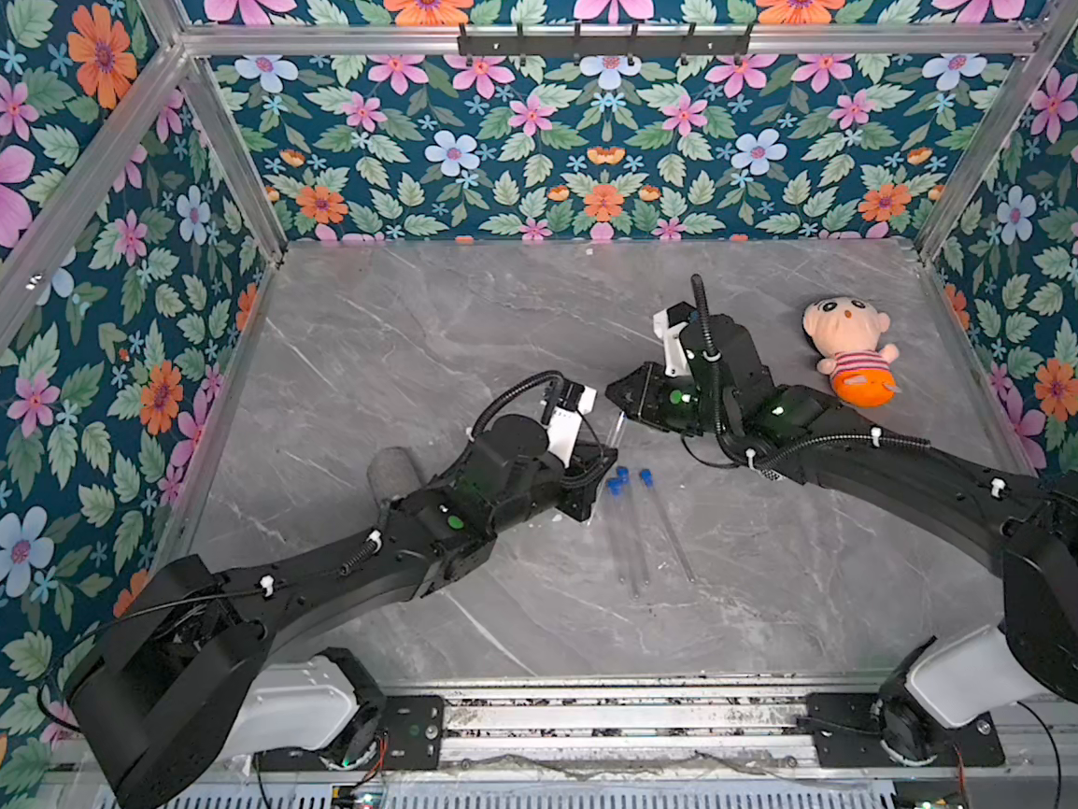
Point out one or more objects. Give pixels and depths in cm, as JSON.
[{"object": "metal hook rail", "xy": [519, 45], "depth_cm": 93.9}]
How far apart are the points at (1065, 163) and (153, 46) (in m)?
1.251
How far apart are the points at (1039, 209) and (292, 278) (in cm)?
118.0
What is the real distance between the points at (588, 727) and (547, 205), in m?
0.783
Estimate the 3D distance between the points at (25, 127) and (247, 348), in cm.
50.2
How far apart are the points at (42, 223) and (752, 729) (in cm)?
93.8
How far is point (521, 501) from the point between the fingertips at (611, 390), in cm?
20.9
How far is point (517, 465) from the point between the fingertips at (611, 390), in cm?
24.2
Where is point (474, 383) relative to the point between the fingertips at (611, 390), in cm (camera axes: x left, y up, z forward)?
19.8, -1.3, 20.4
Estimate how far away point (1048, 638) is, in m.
0.449
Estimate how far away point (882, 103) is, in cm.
105.4
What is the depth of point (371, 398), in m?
1.034
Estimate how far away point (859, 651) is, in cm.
81.1
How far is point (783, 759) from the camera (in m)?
0.740
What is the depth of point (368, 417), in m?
1.015
